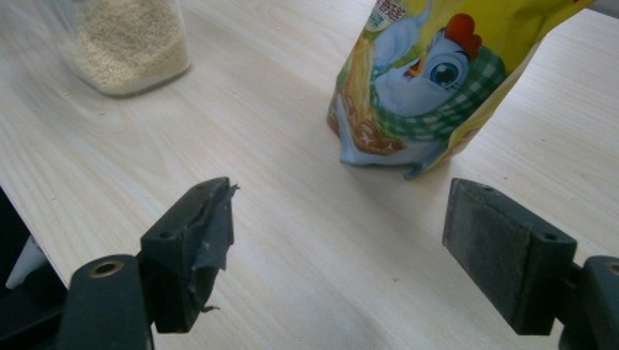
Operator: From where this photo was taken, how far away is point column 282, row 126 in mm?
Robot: The estimated depth of point column 282, row 126 from the camera is 211 mm.
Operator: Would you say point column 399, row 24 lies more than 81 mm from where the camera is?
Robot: Yes.
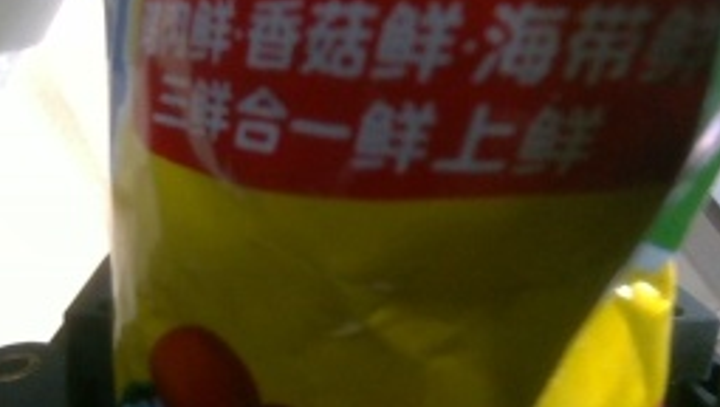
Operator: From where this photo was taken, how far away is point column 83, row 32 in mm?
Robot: The estimated depth of point column 83, row 32 from the camera is 276 mm.
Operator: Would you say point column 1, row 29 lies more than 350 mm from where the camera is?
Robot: No.
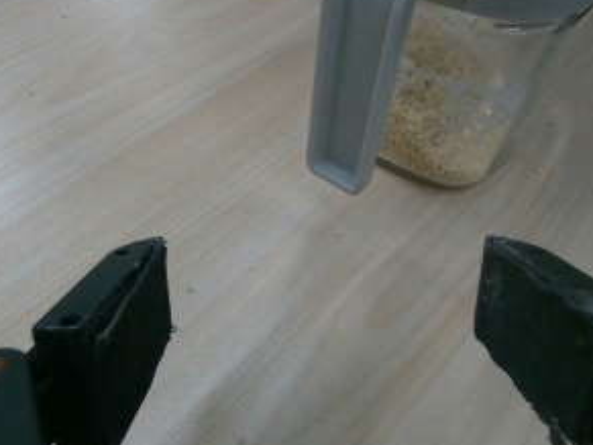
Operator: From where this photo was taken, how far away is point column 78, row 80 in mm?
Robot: The estimated depth of point column 78, row 80 from the camera is 216 mm.
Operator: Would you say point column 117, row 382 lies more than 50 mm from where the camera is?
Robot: Yes.
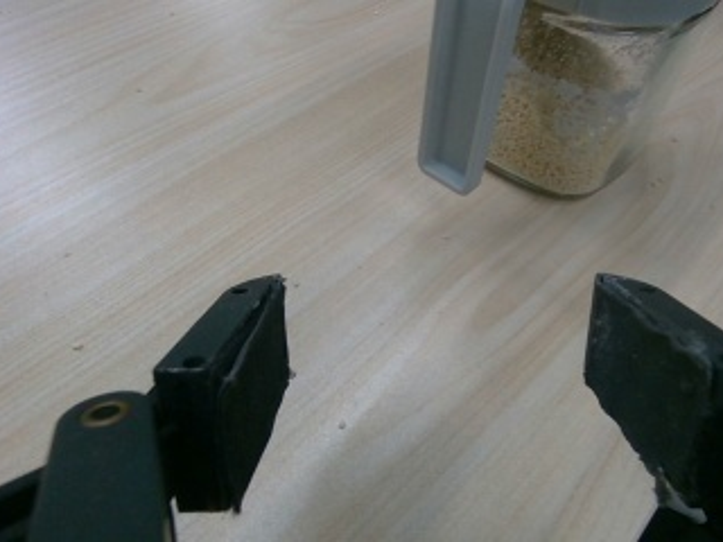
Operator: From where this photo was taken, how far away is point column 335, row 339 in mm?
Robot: The estimated depth of point column 335, row 339 from the camera is 153 mm.
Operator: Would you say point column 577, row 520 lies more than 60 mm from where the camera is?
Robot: Yes.
